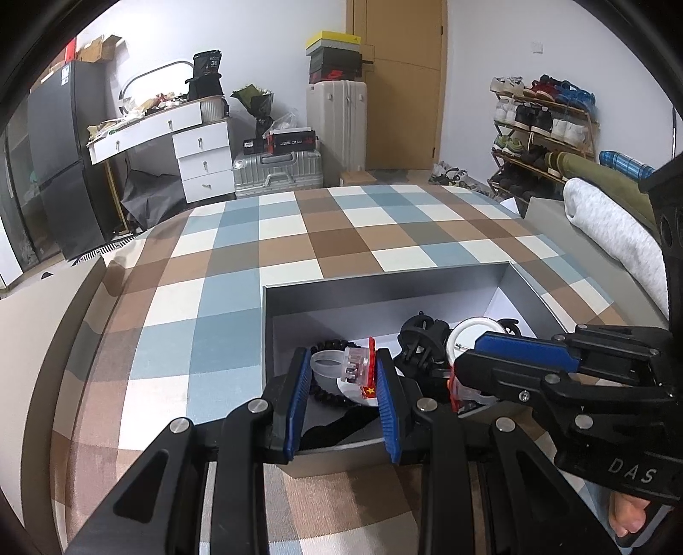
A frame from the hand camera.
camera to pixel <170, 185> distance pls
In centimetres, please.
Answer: Its depth is about 137.4 cm.
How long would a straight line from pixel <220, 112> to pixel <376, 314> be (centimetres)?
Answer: My estimate is 159.0 cm.
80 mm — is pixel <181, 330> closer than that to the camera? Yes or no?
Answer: No
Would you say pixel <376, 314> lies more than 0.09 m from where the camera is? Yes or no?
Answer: Yes
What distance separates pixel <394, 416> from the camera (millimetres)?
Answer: It's 74 mm away.
